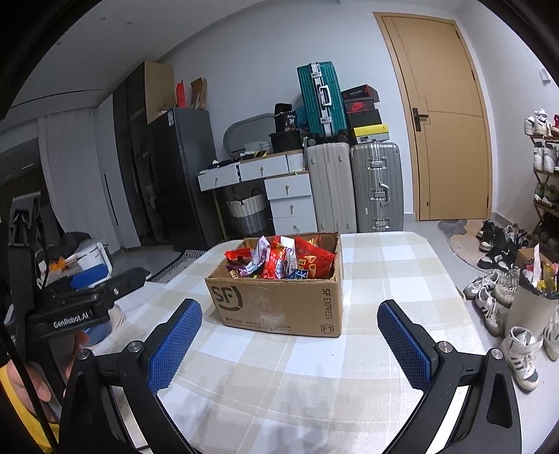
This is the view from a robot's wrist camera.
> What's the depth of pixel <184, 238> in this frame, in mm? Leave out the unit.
2460
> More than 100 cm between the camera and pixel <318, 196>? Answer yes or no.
Yes
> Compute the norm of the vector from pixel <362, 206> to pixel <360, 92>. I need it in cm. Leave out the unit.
103.0
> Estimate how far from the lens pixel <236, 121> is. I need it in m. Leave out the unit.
2.277
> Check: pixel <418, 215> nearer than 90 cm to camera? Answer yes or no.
No
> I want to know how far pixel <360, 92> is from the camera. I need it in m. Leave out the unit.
1.458
